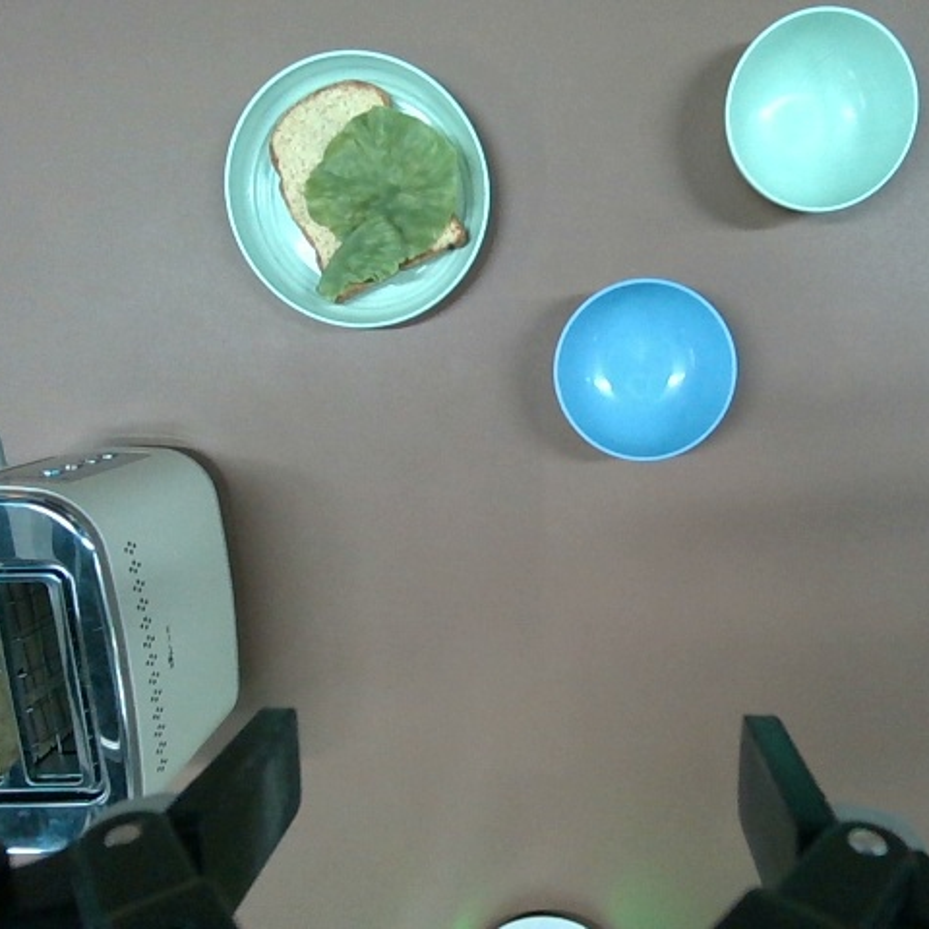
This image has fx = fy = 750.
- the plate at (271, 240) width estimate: 20 cm
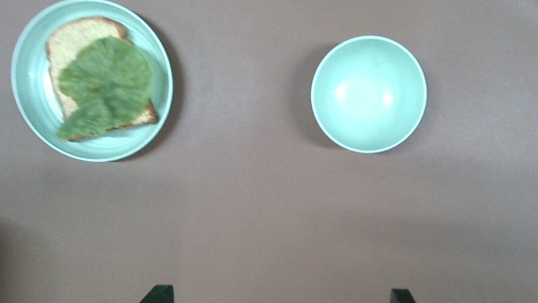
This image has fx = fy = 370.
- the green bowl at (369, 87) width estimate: 13 cm
